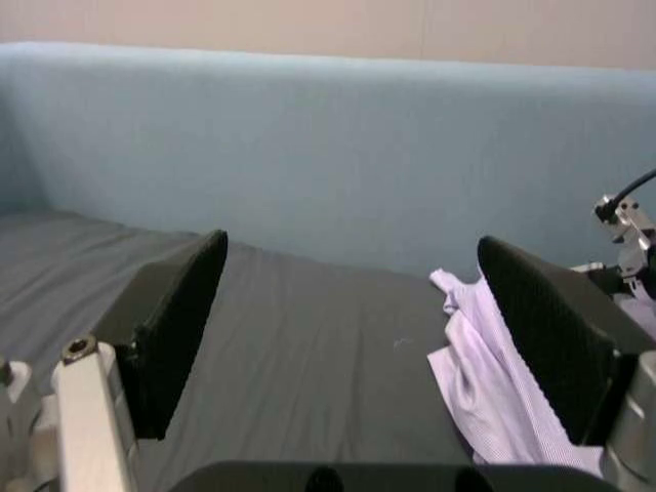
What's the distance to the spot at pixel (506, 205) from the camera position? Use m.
about 0.759 m

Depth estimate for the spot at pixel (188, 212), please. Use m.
about 0.954 m

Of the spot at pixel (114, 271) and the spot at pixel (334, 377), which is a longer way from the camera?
the spot at pixel (114, 271)

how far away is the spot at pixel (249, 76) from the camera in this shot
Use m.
about 0.822 m

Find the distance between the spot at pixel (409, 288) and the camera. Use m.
about 0.717 m

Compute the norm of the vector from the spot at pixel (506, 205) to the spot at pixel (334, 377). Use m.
about 0.522 m

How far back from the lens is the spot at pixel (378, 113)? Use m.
about 0.775 m

